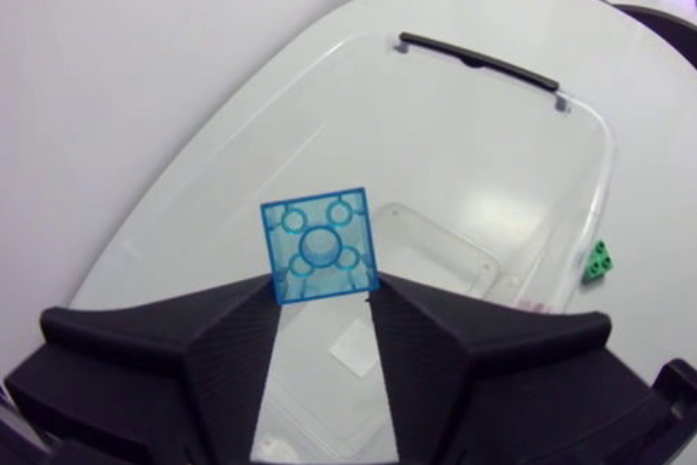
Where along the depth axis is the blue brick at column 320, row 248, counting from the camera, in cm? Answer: 9.8cm.
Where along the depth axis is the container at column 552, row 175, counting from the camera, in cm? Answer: 29.2cm.
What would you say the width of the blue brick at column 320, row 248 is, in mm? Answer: 33mm.
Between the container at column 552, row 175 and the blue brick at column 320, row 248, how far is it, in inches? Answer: 12.6in.
